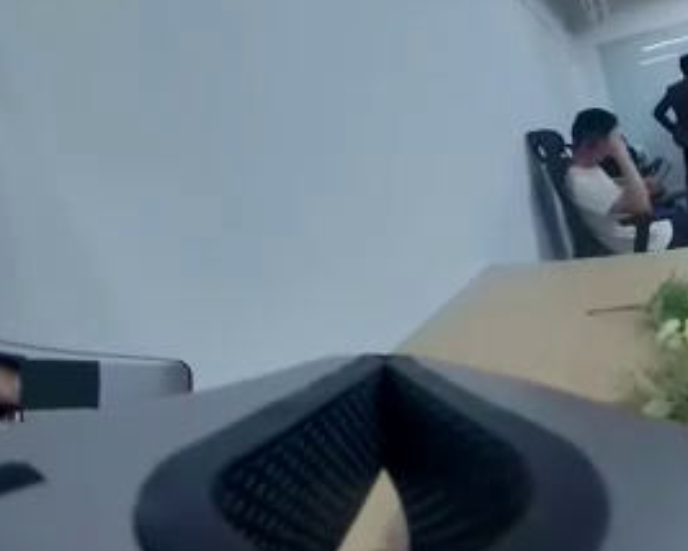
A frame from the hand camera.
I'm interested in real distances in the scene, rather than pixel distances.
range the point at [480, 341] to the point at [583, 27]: 5.36m
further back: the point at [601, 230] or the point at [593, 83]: the point at [593, 83]
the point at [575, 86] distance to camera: 3.31m
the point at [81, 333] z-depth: 0.43m
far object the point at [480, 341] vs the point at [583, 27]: the point at [583, 27]
